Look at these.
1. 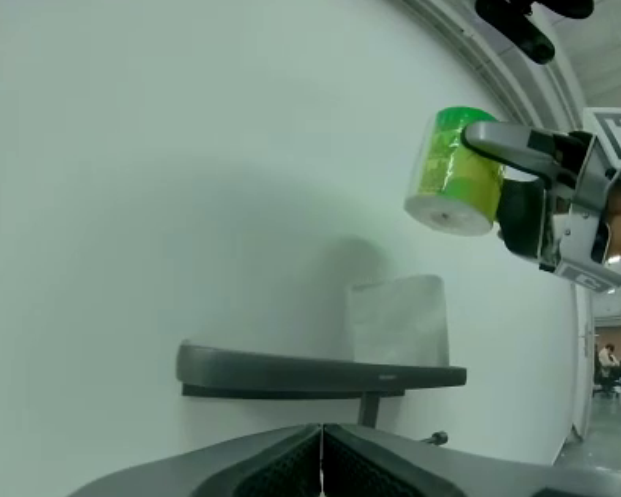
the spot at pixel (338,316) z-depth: 26.1 centimeters
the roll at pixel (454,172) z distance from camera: 18.9 centimeters
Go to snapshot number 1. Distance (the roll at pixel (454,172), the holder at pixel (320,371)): 19.3 centimeters
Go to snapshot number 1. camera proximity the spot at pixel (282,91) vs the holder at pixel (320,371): the holder at pixel (320,371)
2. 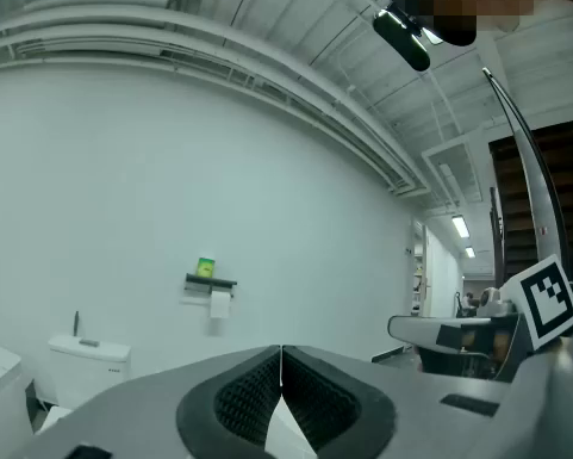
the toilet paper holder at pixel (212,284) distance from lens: 94.2 centimeters
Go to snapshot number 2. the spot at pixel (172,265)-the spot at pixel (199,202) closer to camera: the spot at pixel (172,265)
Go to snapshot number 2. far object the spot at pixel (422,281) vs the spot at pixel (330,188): the spot at pixel (422,281)
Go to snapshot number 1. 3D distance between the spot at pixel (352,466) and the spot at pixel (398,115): 54.2 centimeters
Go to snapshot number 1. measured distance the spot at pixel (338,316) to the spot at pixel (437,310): 11.2 centimeters
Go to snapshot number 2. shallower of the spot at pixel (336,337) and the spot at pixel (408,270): the spot at pixel (336,337)
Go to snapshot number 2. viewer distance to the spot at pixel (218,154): 119.5 centimeters
